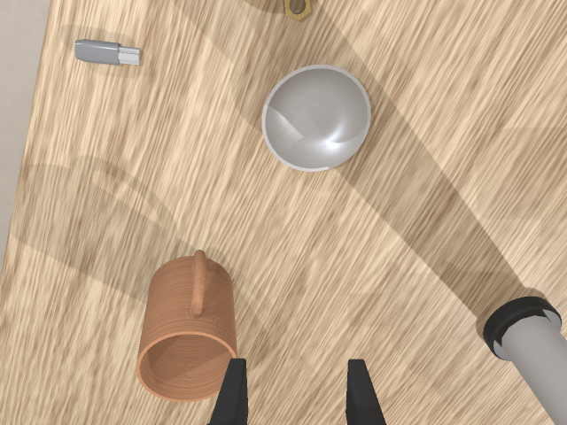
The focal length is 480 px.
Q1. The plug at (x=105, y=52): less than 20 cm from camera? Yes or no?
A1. No

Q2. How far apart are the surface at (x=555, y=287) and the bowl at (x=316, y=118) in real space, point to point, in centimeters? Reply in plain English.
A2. Best guess: 37.1 cm.

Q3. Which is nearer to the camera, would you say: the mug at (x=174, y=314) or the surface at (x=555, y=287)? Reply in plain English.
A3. The mug at (x=174, y=314) is nearer.

